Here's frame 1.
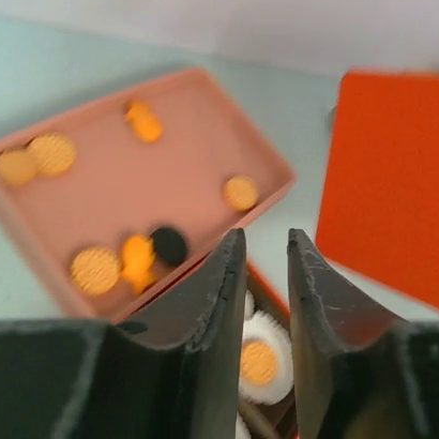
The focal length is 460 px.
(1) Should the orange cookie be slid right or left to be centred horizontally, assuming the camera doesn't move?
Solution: right
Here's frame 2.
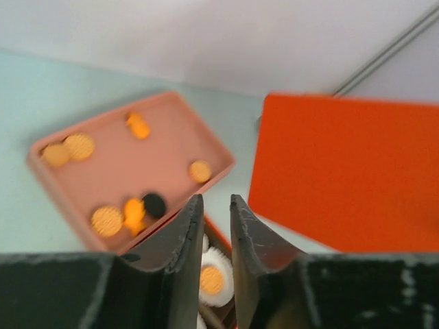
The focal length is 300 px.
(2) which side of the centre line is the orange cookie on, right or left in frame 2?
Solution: left
